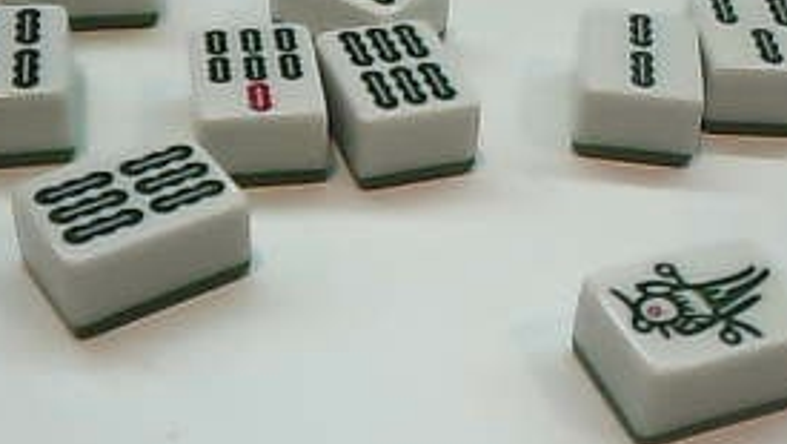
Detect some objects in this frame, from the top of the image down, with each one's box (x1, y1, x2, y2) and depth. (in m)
- white mahjong tile: [572, 9, 704, 163], 0.342 m
- white mahjong tile: [315, 20, 478, 189], 0.323 m
- white mahjong tile: [192, 23, 329, 186], 0.326 m
- white mahjong tile: [11, 143, 249, 335], 0.277 m

